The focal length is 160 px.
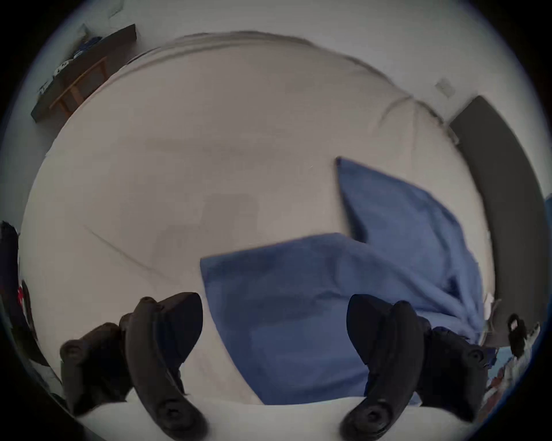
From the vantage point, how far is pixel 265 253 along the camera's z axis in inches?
5.76

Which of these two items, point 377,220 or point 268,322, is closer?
point 268,322

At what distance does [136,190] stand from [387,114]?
20.70 inches

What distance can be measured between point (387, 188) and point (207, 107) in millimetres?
295

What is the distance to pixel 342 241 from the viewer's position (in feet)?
0.529

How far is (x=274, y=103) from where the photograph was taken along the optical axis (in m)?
0.217

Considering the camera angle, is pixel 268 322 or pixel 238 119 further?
pixel 238 119

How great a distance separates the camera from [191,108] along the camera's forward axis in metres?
0.190

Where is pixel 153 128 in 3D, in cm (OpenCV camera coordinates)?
(-18.1, -13.7, 17.0)

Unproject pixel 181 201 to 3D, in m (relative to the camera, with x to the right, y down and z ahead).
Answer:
(-0.095, -0.020, 0.147)

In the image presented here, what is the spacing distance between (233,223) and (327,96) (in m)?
0.310

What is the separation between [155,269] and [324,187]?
196 millimetres

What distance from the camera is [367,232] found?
174 millimetres

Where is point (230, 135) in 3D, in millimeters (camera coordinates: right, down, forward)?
(-58, -108, 182)

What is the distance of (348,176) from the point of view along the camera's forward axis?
0.190 m

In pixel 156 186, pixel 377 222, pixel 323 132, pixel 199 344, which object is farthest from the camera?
pixel 323 132

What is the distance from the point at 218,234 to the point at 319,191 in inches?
4.53

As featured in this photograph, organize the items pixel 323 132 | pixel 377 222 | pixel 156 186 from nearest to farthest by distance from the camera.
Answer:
pixel 156 186 < pixel 377 222 < pixel 323 132

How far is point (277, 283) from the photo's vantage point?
142mm

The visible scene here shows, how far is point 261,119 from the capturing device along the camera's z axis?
200mm

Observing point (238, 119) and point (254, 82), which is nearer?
point (238, 119)

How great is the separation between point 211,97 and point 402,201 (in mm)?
347

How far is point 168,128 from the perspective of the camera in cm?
17.3
